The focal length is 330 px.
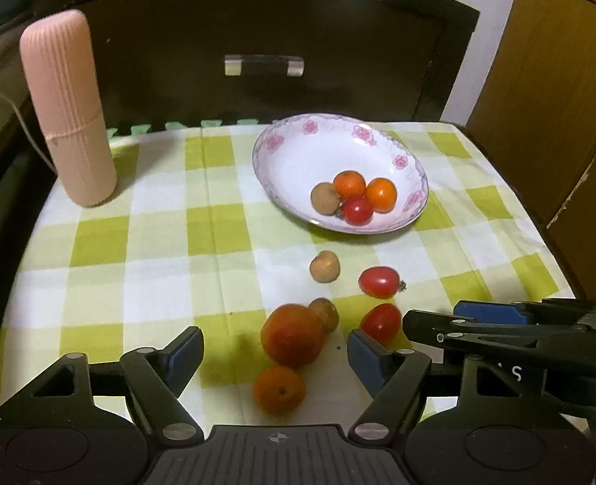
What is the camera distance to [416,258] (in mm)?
302

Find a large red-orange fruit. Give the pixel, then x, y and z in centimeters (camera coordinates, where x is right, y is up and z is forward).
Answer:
(291,335), at (-0.4, -5.8, 19.9)

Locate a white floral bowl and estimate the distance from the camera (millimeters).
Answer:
[291,163], 344 millimeters

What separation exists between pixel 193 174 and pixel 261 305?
6.45 inches

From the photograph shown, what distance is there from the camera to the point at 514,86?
70.4 centimetres

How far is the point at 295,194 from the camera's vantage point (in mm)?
318

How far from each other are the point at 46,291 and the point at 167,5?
309 mm

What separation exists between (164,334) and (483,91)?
1071 millimetres

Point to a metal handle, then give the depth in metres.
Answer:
[263,66], 0.331 metres

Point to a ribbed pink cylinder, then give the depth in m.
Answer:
(66, 109), 0.191 m

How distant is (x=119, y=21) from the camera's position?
25.7 centimetres

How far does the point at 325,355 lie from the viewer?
232 mm

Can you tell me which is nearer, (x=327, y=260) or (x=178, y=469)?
(x=178, y=469)

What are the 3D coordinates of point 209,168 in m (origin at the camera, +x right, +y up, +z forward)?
(-0.094, 0.081, 0.336)

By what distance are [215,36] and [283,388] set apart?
1.151ft

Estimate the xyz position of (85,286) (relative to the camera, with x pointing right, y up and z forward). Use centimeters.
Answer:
(-17.5, -3.4, 22.7)

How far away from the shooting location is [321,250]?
0.959ft

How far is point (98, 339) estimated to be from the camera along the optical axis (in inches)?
8.01

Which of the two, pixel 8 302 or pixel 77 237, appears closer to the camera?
pixel 8 302

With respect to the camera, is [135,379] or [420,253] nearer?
[135,379]

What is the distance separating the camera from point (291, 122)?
35.6 centimetres
